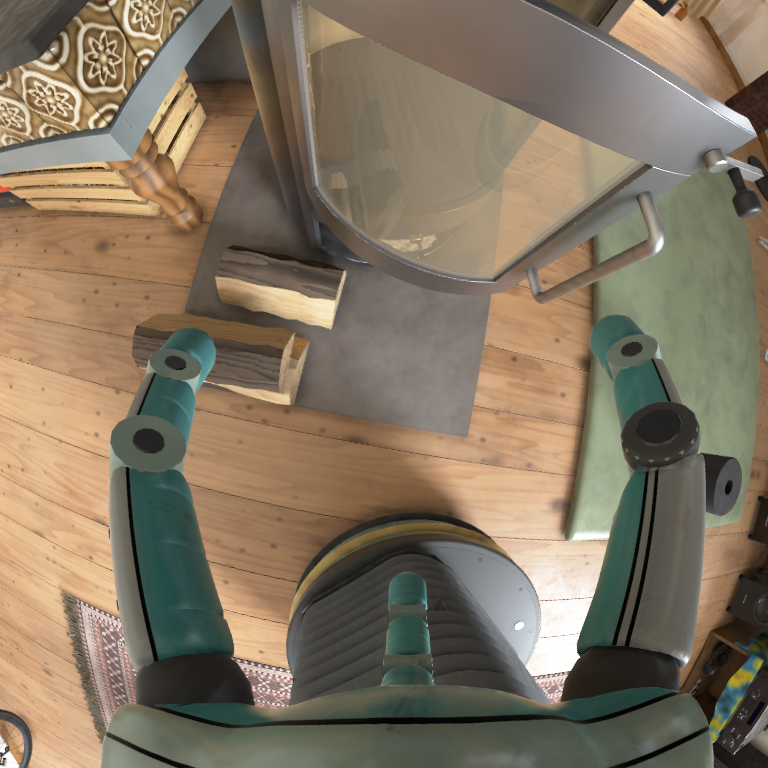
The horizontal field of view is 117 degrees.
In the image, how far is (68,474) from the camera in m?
0.784

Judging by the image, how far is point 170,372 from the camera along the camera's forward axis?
0.091 m

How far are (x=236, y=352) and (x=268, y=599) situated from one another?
0.647 m

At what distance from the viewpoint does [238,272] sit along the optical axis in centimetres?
75.9

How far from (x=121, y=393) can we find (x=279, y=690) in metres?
0.958

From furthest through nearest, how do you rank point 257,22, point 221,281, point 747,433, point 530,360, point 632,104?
1. point 747,433
2. point 530,360
3. point 221,281
4. point 257,22
5. point 632,104

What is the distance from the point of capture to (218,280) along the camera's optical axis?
764 millimetres

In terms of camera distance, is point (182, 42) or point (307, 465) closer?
point (182, 42)

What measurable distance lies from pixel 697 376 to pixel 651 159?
3.878 ft

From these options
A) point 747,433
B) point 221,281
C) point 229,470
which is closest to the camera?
point 221,281

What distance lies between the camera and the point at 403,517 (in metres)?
0.780

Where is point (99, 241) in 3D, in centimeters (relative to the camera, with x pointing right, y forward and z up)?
(-81.9, 80.9, 41.0)

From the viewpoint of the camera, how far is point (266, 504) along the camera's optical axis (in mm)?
845

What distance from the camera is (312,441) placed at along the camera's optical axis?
86.1cm

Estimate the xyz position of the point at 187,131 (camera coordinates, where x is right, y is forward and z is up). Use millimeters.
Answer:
(-554, 789, 711)

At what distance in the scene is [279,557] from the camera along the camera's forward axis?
0.844m

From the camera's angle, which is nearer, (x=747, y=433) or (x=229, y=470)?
(x=229, y=470)

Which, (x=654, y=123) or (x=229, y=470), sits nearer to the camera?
(x=654, y=123)

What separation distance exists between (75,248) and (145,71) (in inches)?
26.56

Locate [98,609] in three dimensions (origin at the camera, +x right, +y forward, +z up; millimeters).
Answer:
(-879, 770, -694)

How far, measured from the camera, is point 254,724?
0.025 meters

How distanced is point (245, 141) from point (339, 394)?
0.764 meters

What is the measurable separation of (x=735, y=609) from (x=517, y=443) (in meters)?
1.574
